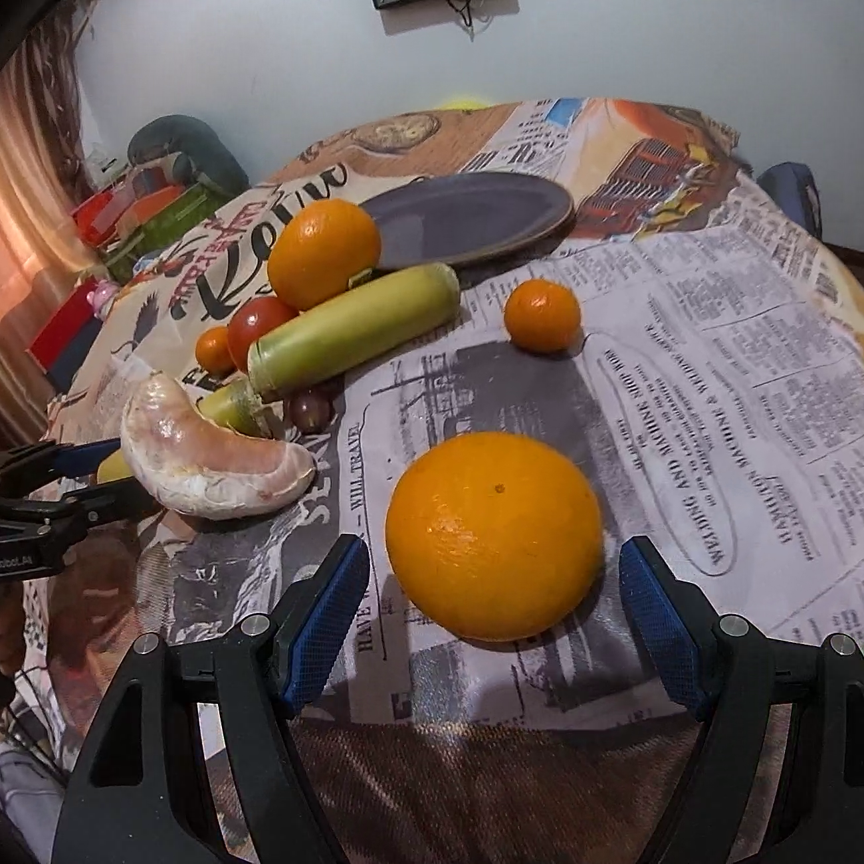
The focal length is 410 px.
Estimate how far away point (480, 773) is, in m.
0.088
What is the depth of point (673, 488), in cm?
13.9
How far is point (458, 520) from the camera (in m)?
0.096
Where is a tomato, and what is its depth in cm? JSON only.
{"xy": [258, 316], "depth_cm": 19.1}
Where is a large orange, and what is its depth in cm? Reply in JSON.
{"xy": [494, 541], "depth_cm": 9.1}
